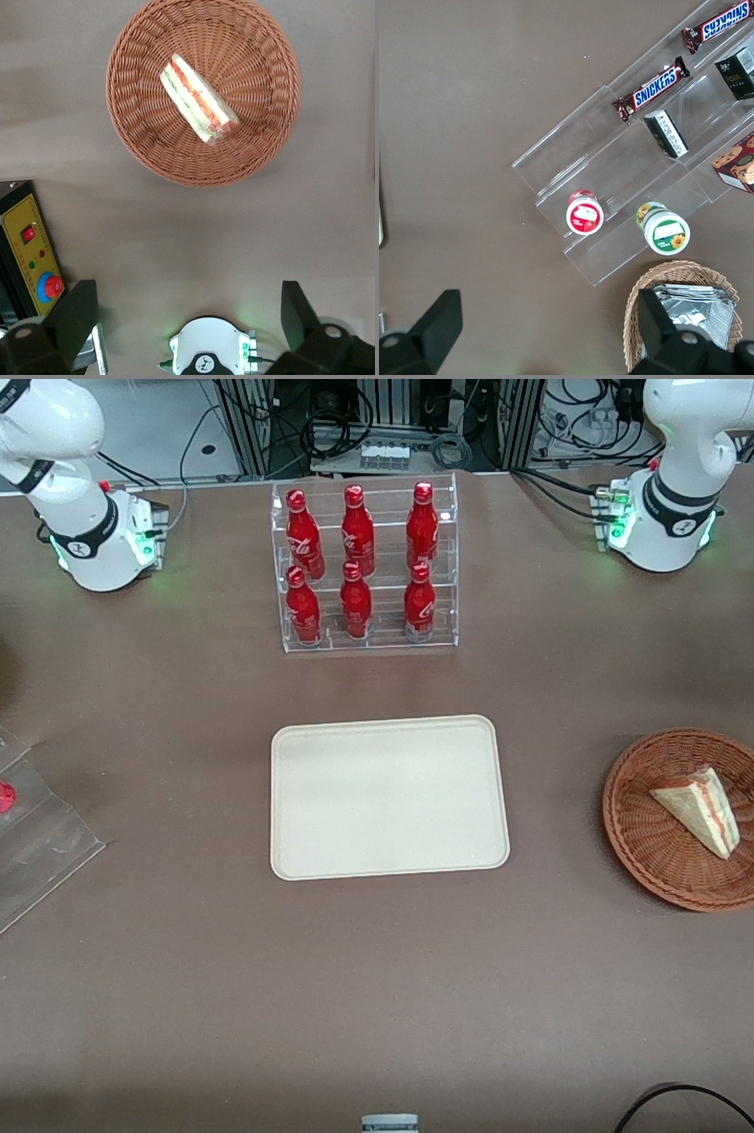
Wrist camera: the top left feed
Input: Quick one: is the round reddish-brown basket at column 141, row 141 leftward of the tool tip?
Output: yep
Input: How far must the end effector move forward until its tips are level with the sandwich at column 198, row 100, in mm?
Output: approximately 297mm
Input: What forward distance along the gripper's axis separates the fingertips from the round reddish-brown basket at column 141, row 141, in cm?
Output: approximately 37.6cm
